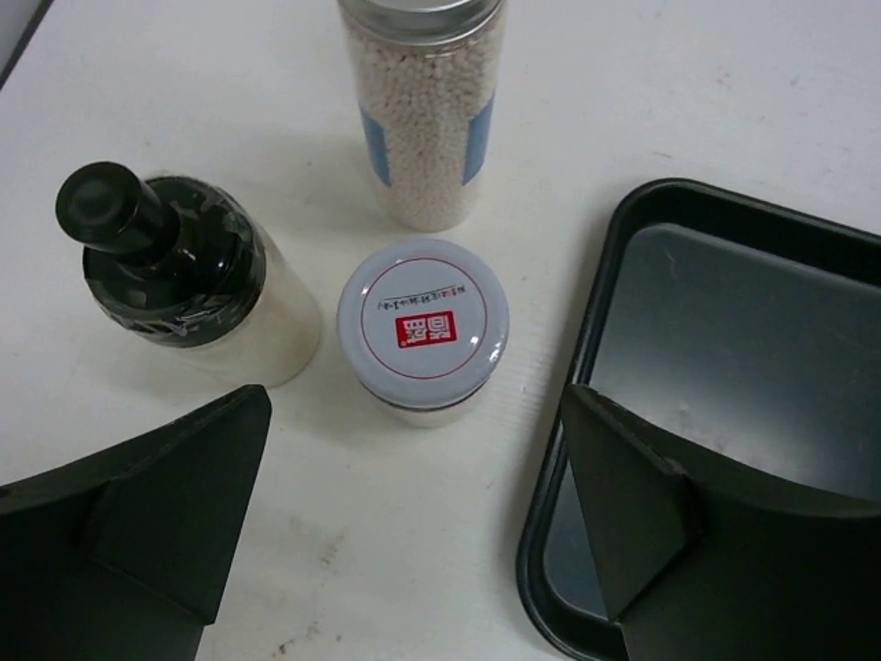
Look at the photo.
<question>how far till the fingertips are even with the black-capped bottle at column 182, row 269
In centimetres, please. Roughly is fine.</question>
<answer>In the gripper's forward direction, the gap from the tips to the black-capped bottle at column 182, row 269 measures 4cm.</answer>
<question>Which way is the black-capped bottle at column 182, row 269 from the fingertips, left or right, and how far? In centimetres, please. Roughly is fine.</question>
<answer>The left-right offset of the black-capped bottle at column 182, row 269 with respect to the end effector is 7cm left.</answer>
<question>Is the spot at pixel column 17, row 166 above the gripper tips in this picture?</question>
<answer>Yes.</answer>
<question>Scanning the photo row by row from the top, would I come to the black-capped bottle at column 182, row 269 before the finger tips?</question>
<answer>Yes.</answer>
